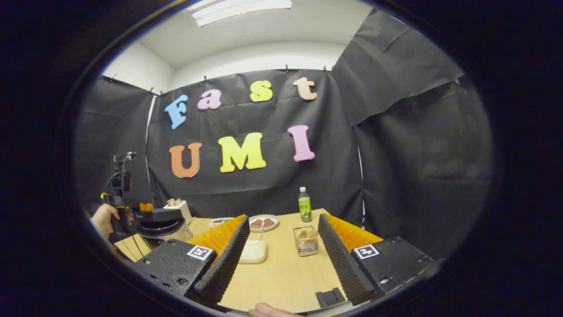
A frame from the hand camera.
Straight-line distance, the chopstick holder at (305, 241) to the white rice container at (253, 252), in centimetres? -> 17.9 centimetres
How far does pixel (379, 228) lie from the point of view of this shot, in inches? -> 30.6 inches
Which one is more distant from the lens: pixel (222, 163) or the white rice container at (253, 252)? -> pixel (222, 163)
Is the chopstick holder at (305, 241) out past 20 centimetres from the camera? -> yes
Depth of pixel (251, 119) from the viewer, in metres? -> 1.049 metres
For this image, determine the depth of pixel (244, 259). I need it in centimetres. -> 35.1 centimetres
